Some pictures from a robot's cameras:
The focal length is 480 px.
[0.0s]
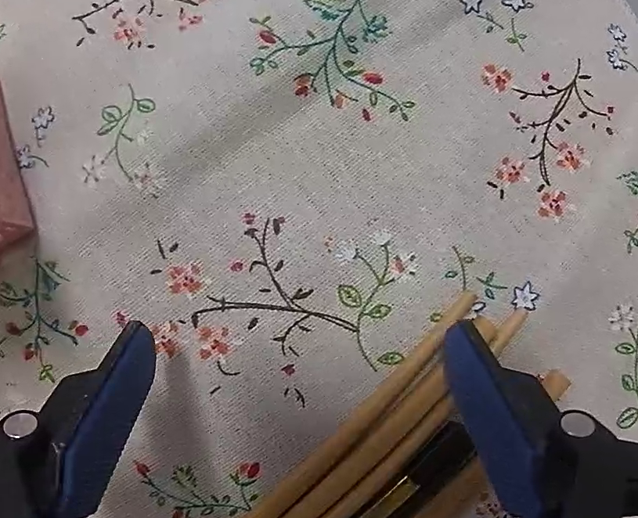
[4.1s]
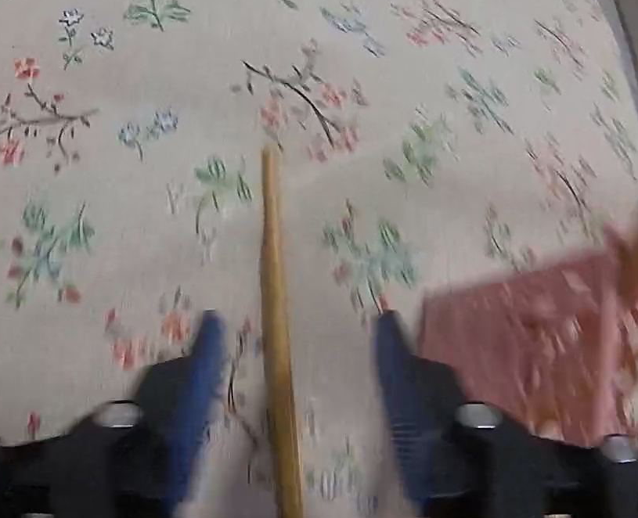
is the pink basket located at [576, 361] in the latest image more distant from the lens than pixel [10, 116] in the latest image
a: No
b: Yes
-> a: No
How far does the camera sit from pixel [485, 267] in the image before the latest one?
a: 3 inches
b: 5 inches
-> b: 5 inches
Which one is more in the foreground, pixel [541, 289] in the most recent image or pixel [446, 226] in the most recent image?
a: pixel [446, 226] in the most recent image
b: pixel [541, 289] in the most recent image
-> b: pixel [541, 289] in the most recent image
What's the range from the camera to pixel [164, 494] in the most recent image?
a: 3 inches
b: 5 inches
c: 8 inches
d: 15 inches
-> a: 3 inches
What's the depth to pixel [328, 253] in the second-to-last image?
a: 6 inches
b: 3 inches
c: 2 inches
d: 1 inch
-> a: 6 inches
